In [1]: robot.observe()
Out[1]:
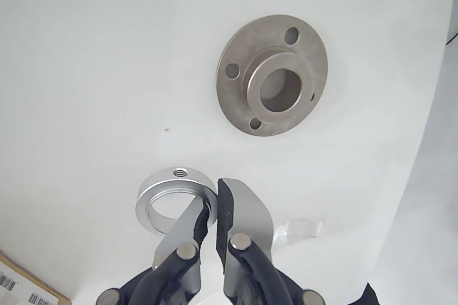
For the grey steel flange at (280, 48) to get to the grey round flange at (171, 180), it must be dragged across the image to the left.
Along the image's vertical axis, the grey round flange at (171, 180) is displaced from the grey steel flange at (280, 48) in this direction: down.
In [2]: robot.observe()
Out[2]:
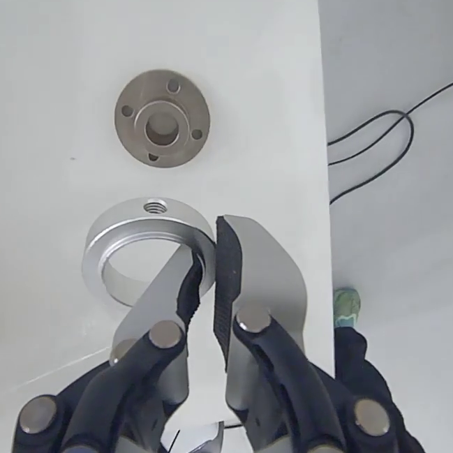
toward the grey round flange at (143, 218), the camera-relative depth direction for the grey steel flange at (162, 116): closer
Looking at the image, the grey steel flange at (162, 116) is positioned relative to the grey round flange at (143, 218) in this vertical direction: up.
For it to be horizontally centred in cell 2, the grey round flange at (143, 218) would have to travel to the right.
